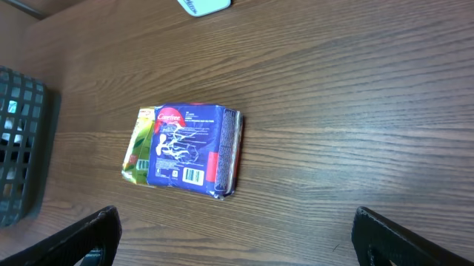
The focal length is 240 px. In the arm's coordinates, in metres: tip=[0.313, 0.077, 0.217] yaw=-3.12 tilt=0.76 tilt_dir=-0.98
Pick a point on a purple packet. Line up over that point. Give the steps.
Purple packet: at (198, 128)
Spot straight below the gripper: (318, 192)
Error right in the image ~ -0.143 m
Error up in the image ~ 0.082 m
Image right, in the arm's axes = (cos(yaw), sin(yaw)) = (cos(-3.12), sin(-3.12)) = (-1.000, -0.022)
Image up, in the arm's axes = (-sin(yaw), cos(yaw)) = (0.022, -1.000)
Move = error right * image right + error up * image up = -0.143 * (-1.000, -0.022) + 0.082 * (0.022, -1.000) = (0.145, -0.079) m
New position = tip + move = (0.313, 0.077) + (0.145, -0.079) = (0.458, -0.002) m
Length of the move = sqrt(0.145**2 + (-0.079)**2) = 0.165 m
Lined up to begin with (within 0.02 m)? 0.165 >= 0.02, so no
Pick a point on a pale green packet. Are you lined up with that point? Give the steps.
Pale green packet: at (135, 165)
Spot straight below the gripper: (318, 192)
Error right in the image ~ -0.262 m
Error up in the image ~ 0.034 m
Image right, in the arm's axes = (cos(yaw), sin(yaw)) = (cos(-3.12), sin(-3.12)) = (-1.000, -0.022)
Image up, in the arm's axes = (-sin(yaw), cos(yaw)) = (0.022, -1.000)
Move = error right * image right + error up * image up = -0.262 * (-1.000, -0.022) + 0.034 * (0.022, -1.000) = (0.263, -0.028) m
New position = tip + move = (0.313, 0.077) + (0.263, -0.028) = (0.576, 0.049) m
Length of the move = sqrt(0.263**2 + (-0.028)**2) = 0.264 m
Lined up (within 0.02 m)? 0.264 >= 0.02, so no
